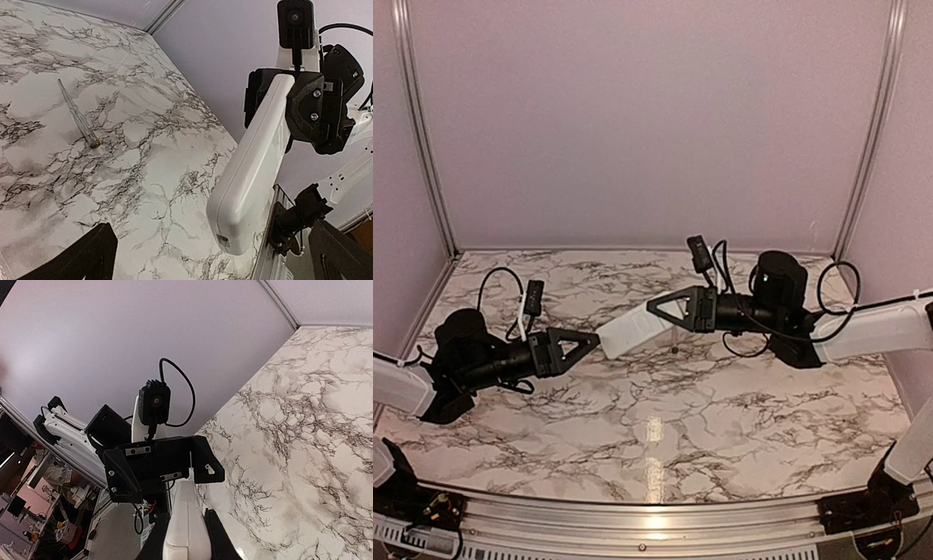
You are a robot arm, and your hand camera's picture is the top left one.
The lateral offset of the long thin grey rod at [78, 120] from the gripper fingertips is 19.7cm left.
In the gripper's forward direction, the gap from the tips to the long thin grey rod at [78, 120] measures 22.2cm.
